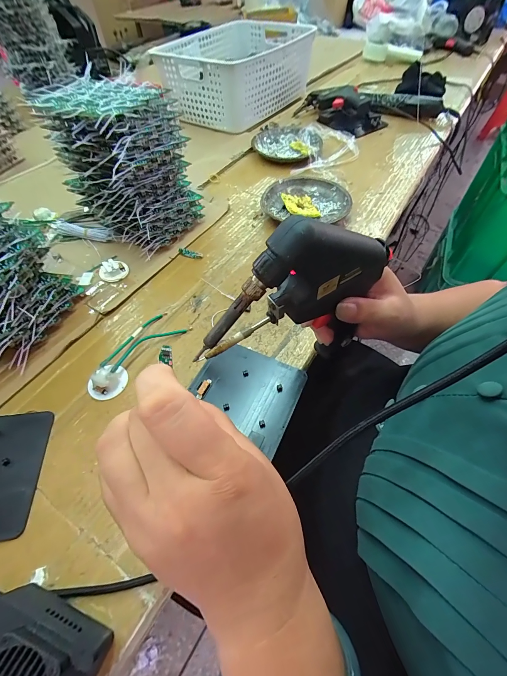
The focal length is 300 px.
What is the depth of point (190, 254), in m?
0.46
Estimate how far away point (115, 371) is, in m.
0.34
